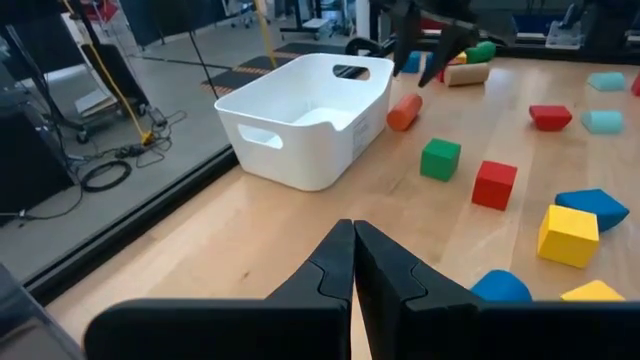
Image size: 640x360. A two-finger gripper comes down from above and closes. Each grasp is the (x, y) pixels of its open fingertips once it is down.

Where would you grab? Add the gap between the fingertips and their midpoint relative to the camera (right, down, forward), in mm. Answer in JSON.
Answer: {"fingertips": [[415, 159], [465, 173]], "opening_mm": 54, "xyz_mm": [123, -18, 341]}

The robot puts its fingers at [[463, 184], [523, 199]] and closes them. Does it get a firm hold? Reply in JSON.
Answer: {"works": true}

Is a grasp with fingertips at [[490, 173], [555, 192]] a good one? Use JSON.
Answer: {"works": false, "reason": "slips"}

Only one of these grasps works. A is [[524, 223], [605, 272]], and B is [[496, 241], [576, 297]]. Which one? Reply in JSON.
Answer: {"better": "A", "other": "misses"}

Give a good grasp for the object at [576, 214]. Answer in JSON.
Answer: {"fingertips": [[523, 233], [604, 253]]}

